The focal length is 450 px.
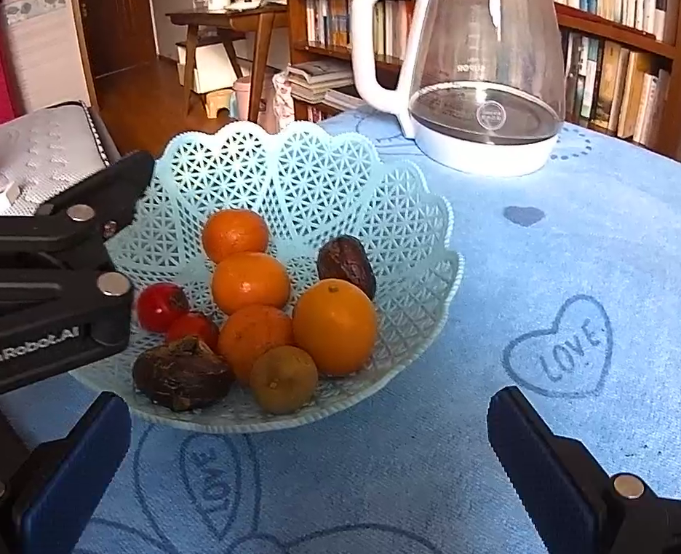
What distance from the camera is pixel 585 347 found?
22.0cm

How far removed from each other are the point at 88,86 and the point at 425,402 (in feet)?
12.559

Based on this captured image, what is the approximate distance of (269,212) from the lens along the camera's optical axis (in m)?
0.294

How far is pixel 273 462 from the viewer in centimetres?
18.0

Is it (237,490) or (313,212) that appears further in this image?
(313,212)

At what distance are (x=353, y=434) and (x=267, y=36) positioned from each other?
1986mm

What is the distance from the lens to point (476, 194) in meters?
0.334

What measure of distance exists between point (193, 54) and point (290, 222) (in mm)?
2926

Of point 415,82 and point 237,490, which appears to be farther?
point 415,82

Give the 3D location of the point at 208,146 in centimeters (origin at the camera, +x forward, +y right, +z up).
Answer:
(28.3, -8.8, 8.8)

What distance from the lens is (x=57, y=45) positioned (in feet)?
8.686

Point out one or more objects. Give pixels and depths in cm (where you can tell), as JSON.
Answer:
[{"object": "blue printed cloth", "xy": [640, 403], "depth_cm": 18.9}, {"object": "pale green lattice basket", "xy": [407, 199], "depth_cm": 25.5}, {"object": "small brownish-yellow fruit", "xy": [284, 378], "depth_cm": 17.1}, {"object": "glass kettle", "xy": [488, 76]}]

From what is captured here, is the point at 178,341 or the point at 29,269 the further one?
the point at 178,341

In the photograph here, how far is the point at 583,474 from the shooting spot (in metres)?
0.069

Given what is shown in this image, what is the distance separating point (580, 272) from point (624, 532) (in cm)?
24.3

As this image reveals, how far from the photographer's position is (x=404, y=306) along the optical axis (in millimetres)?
221

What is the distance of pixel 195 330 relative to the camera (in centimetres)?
20.8

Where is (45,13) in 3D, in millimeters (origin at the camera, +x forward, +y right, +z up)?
(2462, -2255, 2046)
